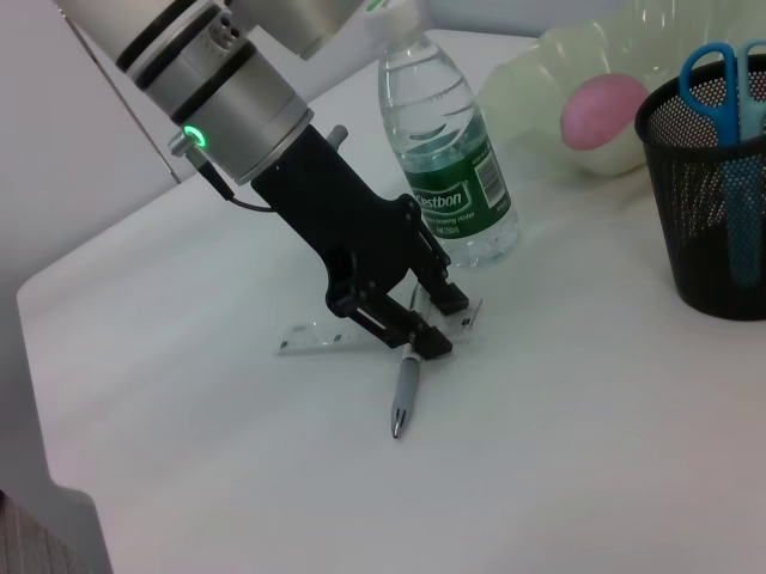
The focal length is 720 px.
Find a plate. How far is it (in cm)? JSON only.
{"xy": [563, 60], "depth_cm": 60.7}
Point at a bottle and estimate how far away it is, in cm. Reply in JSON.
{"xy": [445, 156], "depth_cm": 43.9}
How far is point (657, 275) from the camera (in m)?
0.415
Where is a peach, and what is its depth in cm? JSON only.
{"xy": [605, 110], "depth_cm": 48.0}
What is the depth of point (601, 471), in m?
0.329
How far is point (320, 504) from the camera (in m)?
0.382
